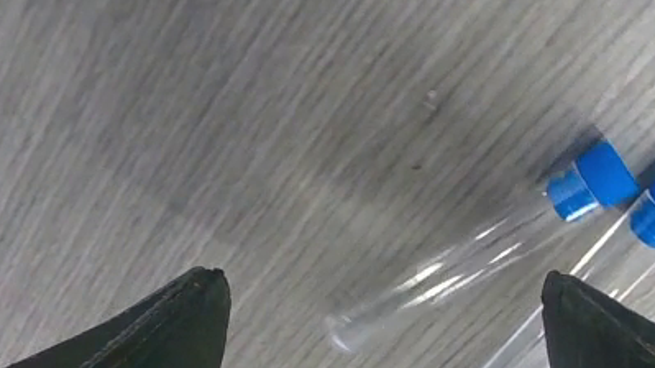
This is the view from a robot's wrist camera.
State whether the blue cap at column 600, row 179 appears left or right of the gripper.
Right

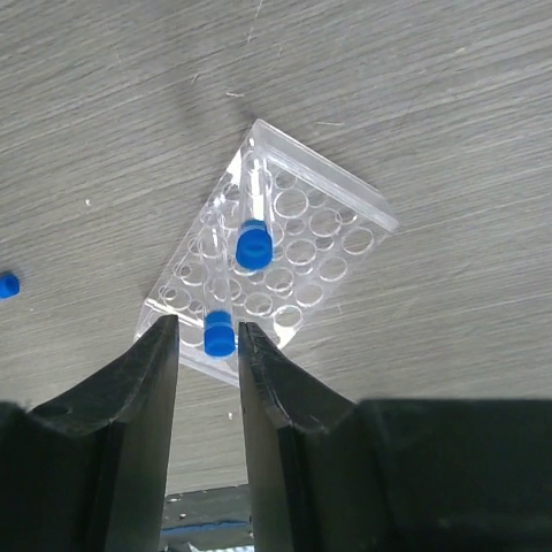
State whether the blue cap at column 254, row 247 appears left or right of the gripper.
Right

